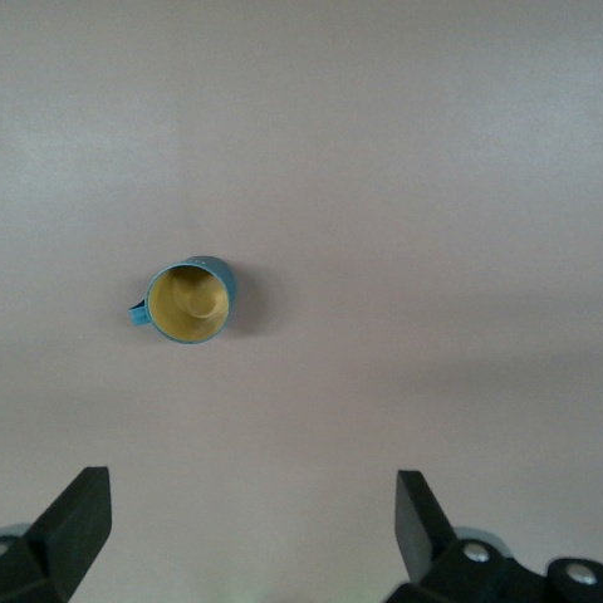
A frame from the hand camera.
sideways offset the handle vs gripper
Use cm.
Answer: 14.1 to the left
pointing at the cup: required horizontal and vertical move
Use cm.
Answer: 10.4 to the left; 1.6 up
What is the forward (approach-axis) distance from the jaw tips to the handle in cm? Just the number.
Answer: 33.5
